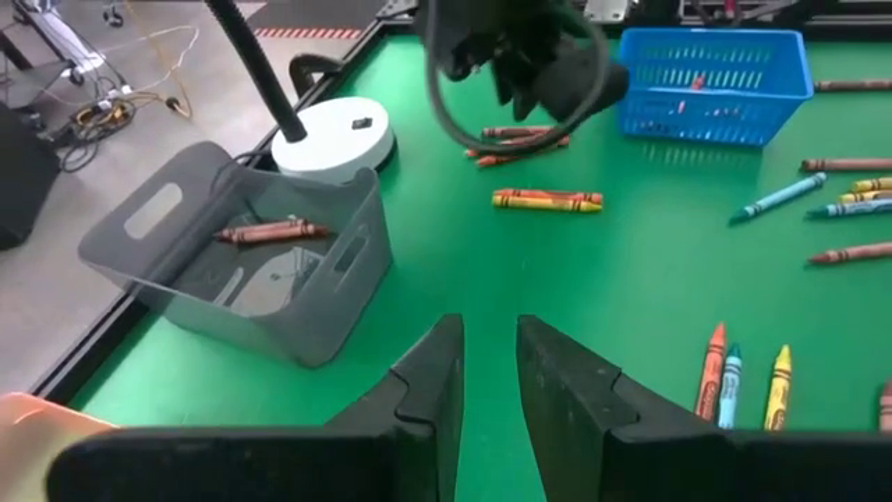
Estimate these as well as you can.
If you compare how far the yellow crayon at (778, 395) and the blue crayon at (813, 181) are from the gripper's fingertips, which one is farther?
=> the blue crayon
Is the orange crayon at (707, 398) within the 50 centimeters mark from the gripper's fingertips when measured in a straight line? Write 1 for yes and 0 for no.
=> 1
